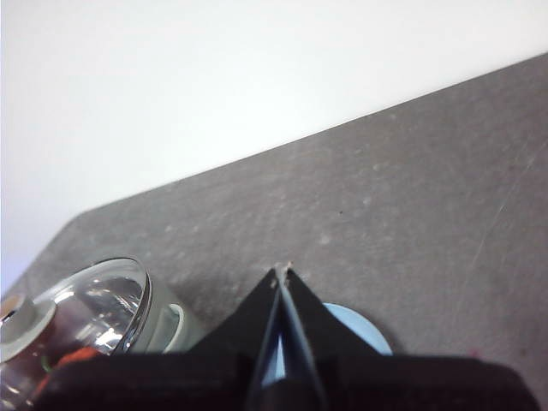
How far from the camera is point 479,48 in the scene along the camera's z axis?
2.224 feet

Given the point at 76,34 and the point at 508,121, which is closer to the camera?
the point at 508,121

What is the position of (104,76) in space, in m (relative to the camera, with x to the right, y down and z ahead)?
(-0.370, -0.267, 0.811)

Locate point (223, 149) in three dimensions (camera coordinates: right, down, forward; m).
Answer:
(-0.132, -0.126, 0.882)

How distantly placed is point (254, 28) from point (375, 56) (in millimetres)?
227

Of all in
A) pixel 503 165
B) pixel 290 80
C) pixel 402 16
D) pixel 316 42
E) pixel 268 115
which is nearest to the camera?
pixel 503 165

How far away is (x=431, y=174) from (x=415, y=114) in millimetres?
190

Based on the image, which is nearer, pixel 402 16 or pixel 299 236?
pixel 299 236

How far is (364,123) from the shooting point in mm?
749

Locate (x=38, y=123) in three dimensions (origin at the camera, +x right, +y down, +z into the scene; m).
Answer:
(-0.564, -0.188, 0.904)

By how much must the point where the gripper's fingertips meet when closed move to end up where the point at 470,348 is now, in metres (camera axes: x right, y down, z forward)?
(0.168, 0.102, 0.210)

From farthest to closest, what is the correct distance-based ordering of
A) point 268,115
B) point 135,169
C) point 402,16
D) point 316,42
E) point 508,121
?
point 135,169
point 268,115
point 316,42
point 402,16
point 508,121

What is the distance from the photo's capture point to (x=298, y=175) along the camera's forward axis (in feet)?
2.326

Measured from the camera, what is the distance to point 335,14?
26.60 inches

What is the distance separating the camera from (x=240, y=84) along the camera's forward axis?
0.780 meters

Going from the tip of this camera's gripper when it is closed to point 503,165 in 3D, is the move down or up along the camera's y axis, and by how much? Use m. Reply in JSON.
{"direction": "up", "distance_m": 0.075}

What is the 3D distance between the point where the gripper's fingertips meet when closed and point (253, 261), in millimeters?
444

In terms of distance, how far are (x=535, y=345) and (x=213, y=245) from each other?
1.527ft

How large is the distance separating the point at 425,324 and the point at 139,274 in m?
0.303

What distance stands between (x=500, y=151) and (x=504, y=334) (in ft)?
0.906

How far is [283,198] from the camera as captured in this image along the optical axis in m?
0.671

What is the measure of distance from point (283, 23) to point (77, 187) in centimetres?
68.1

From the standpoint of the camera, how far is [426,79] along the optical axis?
724mm

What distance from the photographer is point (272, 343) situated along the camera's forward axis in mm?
106

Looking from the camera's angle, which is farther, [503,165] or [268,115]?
[268,115]

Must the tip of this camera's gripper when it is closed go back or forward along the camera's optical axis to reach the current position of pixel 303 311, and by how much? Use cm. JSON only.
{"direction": "back", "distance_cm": 3.7}

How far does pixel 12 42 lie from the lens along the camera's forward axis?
78.8cm
